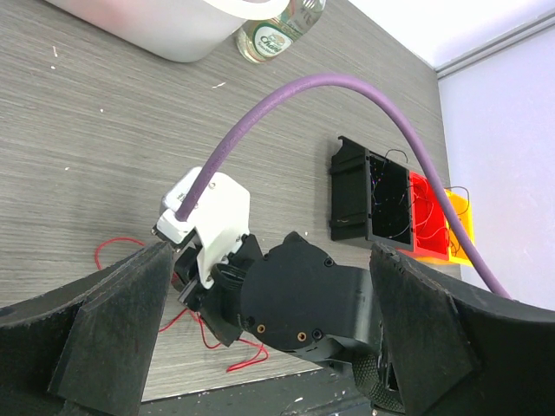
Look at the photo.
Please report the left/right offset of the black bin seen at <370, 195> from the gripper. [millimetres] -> right: 138
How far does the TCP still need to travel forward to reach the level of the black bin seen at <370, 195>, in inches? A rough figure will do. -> 10
